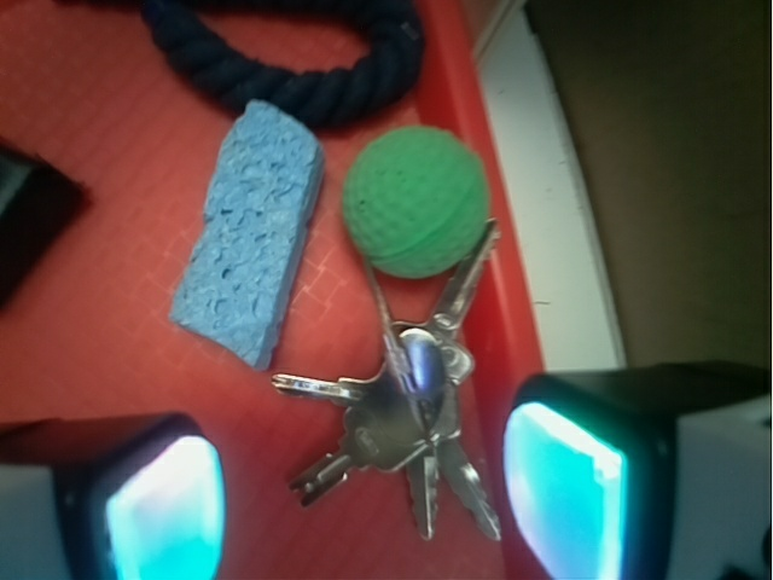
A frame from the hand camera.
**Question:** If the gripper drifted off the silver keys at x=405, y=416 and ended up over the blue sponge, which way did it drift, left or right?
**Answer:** left

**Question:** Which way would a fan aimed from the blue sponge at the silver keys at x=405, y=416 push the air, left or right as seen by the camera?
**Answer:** right

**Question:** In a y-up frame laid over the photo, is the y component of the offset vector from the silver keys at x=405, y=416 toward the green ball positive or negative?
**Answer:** positive

